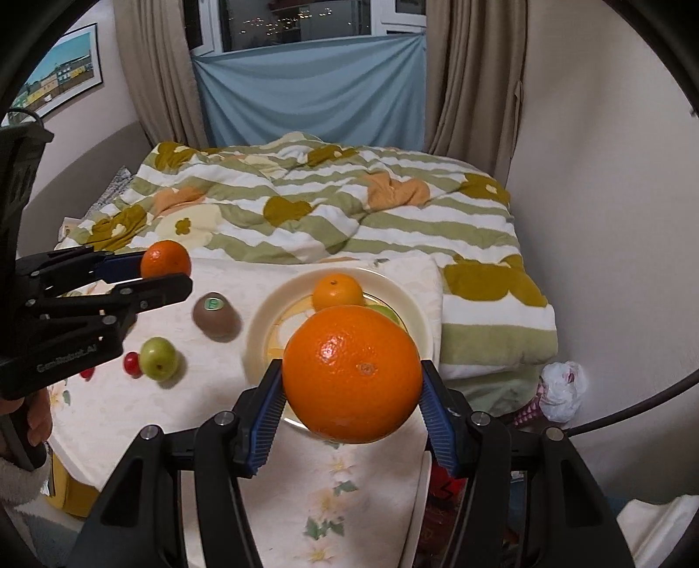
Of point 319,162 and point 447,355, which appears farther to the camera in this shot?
point 319,162

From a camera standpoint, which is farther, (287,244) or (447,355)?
(287,244)

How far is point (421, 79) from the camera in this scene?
978 mm

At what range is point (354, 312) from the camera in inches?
4.22

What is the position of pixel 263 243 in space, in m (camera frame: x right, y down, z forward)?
(-0.212, -0.136, 0.623)

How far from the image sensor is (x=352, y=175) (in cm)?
88.8

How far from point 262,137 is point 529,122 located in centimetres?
142.3

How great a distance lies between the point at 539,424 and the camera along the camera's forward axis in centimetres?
56.3

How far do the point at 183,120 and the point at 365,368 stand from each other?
175.4cm

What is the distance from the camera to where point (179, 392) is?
0.861 feet

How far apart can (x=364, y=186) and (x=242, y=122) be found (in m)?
1.115

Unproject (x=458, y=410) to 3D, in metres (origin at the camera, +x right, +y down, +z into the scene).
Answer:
(0.035, 0.036, 0.077)

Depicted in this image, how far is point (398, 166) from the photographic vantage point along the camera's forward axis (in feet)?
3.163

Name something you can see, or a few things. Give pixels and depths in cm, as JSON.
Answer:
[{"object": "small orange mandarin", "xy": [337, 290], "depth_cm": 28.3}, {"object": "red cherry tomato", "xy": [130, 363], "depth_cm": 25.9}, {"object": "striped green-and-white quilt", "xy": [349, 218], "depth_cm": 72.2}, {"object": "round cream ceramic plate", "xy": [261, 331], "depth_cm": 29.3}, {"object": "green apple", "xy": [157, 358], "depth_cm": 24.5}, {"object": "brown kiwi", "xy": [216, 315], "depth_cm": 29.0}]

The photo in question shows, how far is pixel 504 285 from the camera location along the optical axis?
451mm

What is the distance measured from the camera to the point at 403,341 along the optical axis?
10.1 cm

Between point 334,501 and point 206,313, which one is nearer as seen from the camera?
point 334,501

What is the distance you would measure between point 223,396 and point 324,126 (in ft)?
4.820
